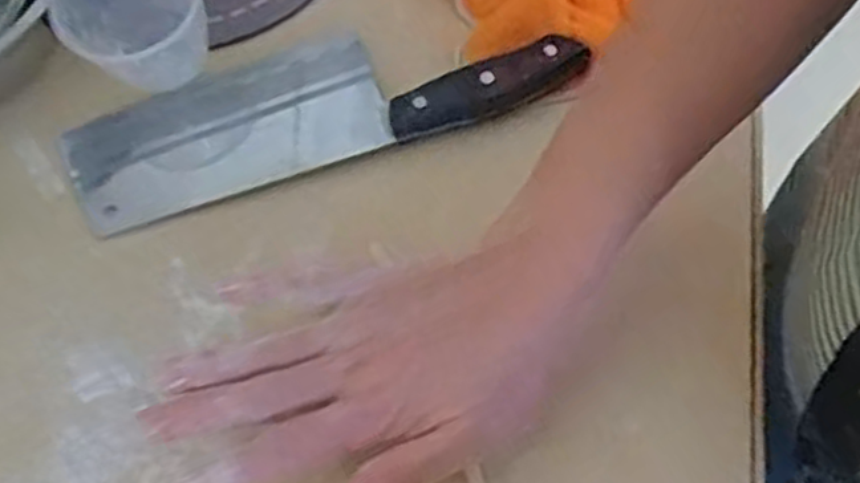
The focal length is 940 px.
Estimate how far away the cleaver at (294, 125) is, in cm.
49.8
